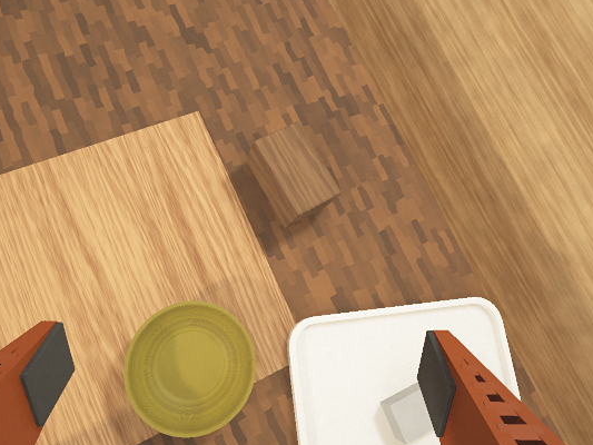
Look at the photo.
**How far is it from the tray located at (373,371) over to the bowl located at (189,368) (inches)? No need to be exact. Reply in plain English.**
My estimate is 7 inches.

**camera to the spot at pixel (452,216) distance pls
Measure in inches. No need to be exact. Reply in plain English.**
It's 32 inches away.

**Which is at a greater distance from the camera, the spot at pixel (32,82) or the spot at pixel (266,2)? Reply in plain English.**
That would be the spot at pixel (266,2).

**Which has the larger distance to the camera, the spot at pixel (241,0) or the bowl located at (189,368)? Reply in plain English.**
The spot at pixel (241,0) is further.

